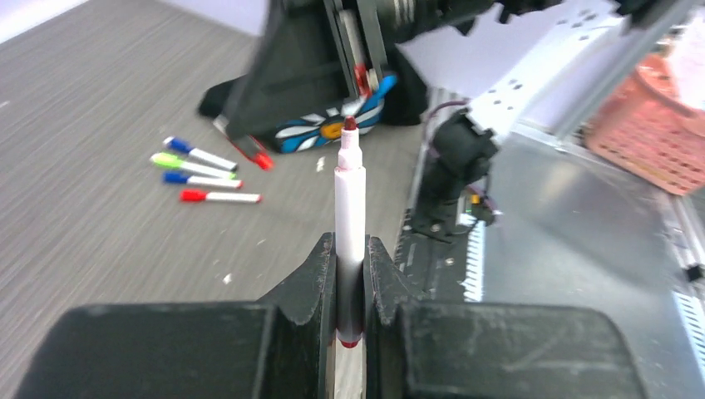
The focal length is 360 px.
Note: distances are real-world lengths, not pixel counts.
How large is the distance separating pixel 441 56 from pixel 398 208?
377 millimetres

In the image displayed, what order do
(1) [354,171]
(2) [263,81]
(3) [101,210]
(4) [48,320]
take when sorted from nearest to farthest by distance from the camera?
(1) [354,171], (2) [263,81], (4) [48,320], (3) [101,210]

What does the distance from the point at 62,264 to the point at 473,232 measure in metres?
0.538

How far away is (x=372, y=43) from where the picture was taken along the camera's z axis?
20.3 cm

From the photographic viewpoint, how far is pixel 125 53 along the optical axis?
0.621 metres

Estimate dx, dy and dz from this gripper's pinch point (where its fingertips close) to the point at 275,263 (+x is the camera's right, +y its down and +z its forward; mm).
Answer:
(-95, 60, 306)

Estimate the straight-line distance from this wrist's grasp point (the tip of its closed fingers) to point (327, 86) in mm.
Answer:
112

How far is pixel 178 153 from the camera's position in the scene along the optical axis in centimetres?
52.0

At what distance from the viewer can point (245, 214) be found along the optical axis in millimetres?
487

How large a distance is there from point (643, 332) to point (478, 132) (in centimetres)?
39.2

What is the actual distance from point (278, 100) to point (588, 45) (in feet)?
1.300

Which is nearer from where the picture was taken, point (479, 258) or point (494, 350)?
point (494, 350)

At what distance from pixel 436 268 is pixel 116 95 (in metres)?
0.558

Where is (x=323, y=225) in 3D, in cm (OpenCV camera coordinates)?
(-4.0, 3.4, 50.6)

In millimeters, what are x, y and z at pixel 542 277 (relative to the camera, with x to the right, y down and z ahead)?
(289, 115, 544)

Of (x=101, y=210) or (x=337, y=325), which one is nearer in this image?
(x=337, y=325)

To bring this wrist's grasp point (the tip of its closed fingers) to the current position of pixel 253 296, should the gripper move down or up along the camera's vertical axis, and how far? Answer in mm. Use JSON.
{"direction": "down", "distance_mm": 94}

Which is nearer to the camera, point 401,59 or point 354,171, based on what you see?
point 354,171

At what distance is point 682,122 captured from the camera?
2.144ft

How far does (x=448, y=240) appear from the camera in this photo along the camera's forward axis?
535 mm

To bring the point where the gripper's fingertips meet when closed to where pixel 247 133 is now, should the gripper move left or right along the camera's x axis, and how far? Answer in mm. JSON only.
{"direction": "left", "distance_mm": 58}

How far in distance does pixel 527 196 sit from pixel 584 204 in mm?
124

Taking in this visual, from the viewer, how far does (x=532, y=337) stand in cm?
3.3

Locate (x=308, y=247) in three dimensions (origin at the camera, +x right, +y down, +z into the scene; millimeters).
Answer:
(-59, 61, 481)

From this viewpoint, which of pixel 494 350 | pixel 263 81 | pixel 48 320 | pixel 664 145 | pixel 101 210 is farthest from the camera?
pixel 664 145

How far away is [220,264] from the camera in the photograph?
43.7 centimetres

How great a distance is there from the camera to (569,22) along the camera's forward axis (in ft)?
1.412
